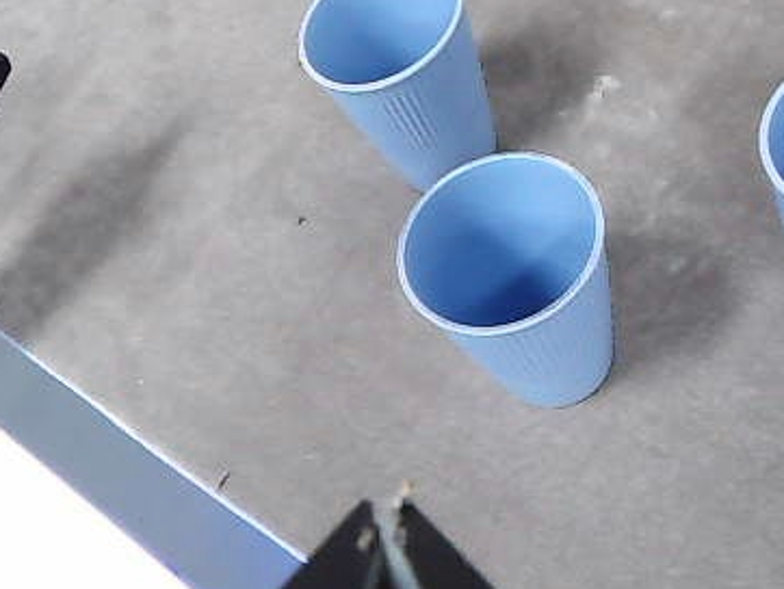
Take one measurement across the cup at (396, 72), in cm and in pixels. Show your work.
Actual size ≈ 7.0 cm
Endpoints: (338, 106), (470, 31)
Apparent size = √((470 - 338)² + (106 - 31)²) = 152 px
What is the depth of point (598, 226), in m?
0.361
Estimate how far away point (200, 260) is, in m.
0.578
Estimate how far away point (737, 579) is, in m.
0.397
